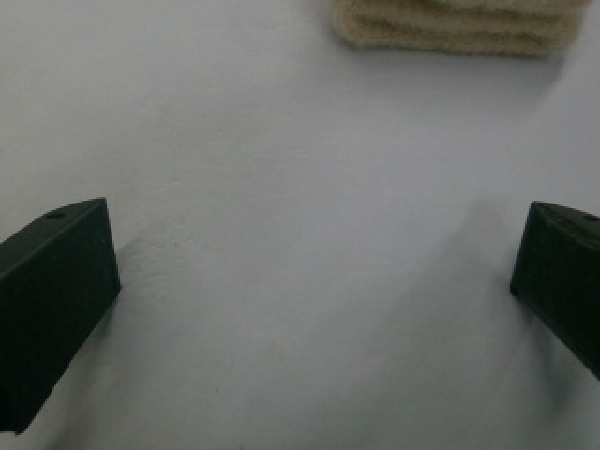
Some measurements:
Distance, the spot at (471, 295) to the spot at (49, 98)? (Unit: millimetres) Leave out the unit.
127
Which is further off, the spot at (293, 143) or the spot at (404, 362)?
spot at (293, 143)
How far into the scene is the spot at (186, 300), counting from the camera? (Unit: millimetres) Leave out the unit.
93
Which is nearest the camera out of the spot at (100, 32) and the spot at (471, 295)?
spot at (471, 295)
